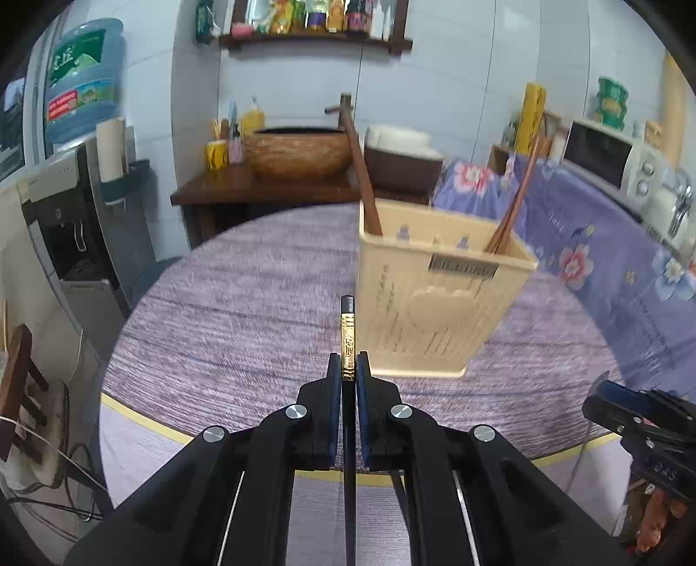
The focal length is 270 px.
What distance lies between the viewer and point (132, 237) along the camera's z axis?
2.151 feet

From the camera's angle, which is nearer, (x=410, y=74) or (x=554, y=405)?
(x=554, y=405)

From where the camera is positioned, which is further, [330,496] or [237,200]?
[237,200]

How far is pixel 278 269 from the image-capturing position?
387mm

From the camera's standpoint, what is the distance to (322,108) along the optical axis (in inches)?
36.06

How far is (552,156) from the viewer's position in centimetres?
76.6

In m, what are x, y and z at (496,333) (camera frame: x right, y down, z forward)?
(0.202, 0.057, 0.324)

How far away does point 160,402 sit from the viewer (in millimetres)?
204

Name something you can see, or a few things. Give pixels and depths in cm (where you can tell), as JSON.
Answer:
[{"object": "wooden side table", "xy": [261, 187], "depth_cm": 68.7}, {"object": "cream utensil holder", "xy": [440, 305], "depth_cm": 19.8}, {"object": "gold band", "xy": [347, 335]}, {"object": "water dispenser", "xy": [65, 218]}]

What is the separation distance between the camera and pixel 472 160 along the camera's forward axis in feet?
3.595

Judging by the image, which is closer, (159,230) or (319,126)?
(159,230)

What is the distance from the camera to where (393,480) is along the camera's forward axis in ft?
0.591

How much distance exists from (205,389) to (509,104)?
153.0cm

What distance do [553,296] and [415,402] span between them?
375mm

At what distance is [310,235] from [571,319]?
50.9cm

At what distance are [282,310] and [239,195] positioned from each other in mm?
518

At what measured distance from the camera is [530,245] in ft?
2.746

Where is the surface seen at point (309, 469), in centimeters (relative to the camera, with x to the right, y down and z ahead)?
(-1.2, 5.2, 6.5)
